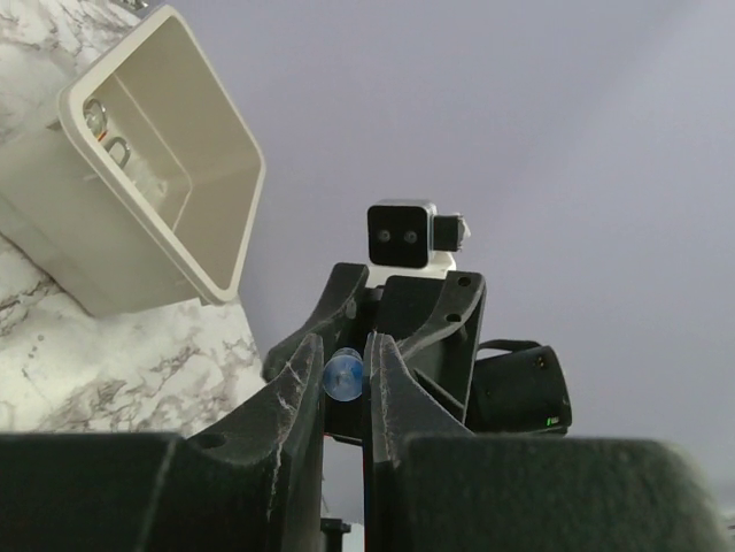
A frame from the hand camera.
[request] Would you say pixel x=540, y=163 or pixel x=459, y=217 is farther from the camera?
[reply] Farther: pixel x=540, y=163
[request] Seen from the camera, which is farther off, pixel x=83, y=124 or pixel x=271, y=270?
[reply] Pixel x=271, y=270 is further away.
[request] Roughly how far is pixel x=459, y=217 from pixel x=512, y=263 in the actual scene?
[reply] Roughly 17.2 inches.
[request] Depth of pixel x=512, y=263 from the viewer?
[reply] Pixel x=512, y=263 sits about 28.7 inches away.
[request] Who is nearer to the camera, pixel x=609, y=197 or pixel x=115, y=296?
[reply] I'd say pixel x=115, y=296.
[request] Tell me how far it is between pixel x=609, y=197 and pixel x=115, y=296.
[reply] It's about 24.9 inches.
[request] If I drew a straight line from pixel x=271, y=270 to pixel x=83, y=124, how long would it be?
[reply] Looks like 18.5 inches.
